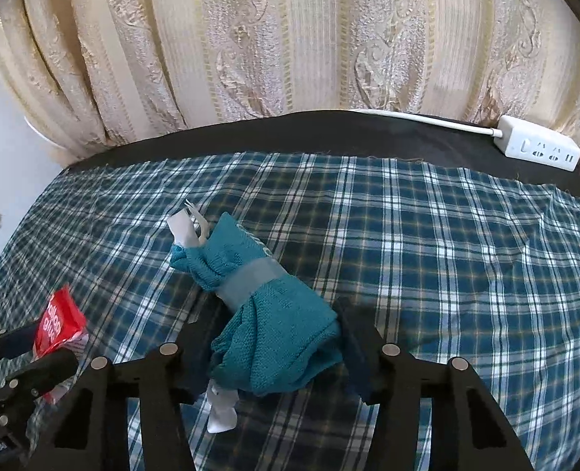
Input: Tell me the distance from the viewpoint to point (464, 131).
Output: approximately 22.6cm
Input: How far does the camera sit from point (287, 130)?
Output: approximately 27.0cm
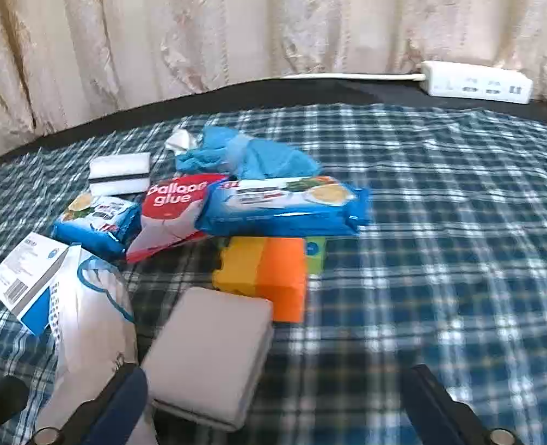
Input: Tell me the distance from the viewpoint to point (417, 223).
Output: approximately 21.2cm
Input: How far does the camera sit from point (41, 330)?
Output: approximately 17.3cm
